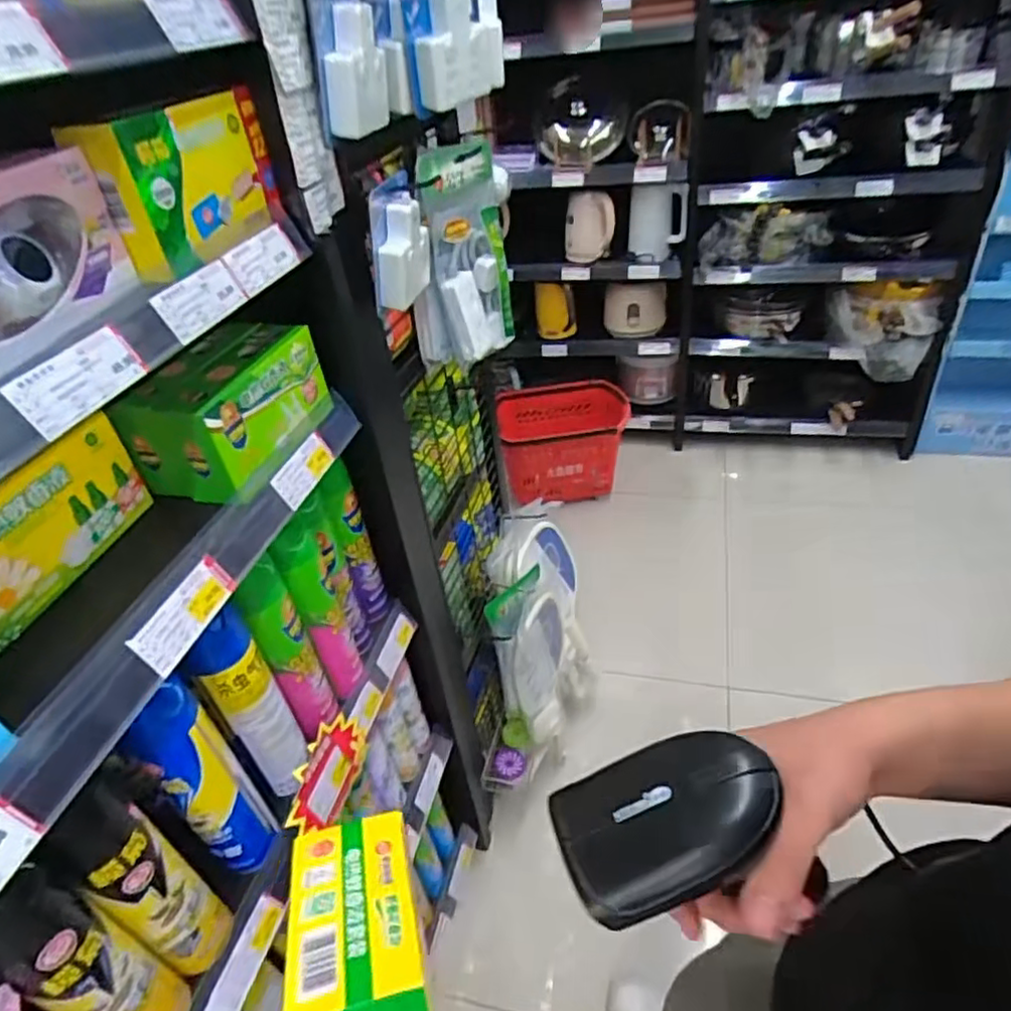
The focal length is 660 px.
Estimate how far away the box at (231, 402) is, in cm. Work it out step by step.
Opposite edges: (140, 472), (314, 346)
Actual size ≈ 21.5 cm
Size in pixels = √((314 - 140)² + (472 - 346)²) = 215 px
Depth = focal length · actual size / size in pixels = 660 · 21.5 / 215 = 66.0 cm
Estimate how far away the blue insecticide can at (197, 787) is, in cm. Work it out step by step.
Opposite edges: (142, 709), (269, 849)
Actual size ≈ 17.9 cm
Size in pixels = √((269 - 142)² + (849 - 709)²) = 189 px
Depth = focal length · actual size / size in pixels = 660 · 17.9 / 189 = 62.5 cm
